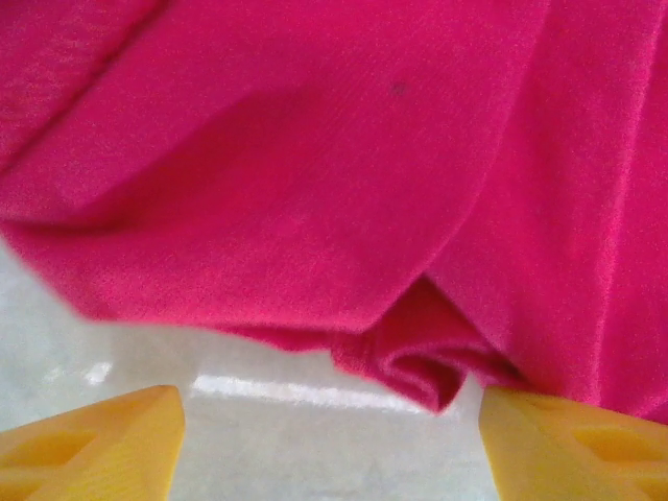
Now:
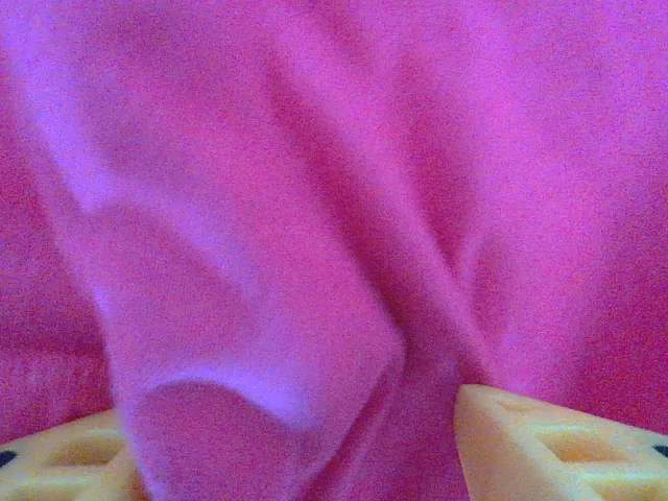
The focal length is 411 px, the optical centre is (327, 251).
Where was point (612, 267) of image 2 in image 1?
out of view
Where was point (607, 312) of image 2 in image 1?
out of view
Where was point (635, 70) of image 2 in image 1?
out of view
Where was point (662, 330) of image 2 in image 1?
out of view
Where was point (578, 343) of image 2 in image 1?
out of view
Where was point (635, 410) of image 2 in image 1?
out of view
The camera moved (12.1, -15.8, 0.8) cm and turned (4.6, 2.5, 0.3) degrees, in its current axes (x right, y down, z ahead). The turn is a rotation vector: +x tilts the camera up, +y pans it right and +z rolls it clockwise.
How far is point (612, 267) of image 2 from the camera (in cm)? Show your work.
Match in image 1: out of view, so can't triangulate
Estimated depth ≈ 11.4 cm
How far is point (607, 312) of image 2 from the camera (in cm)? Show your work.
Match in image 1: out of view, so can't triangulate
Estimated depth ≈ 11.5 cm
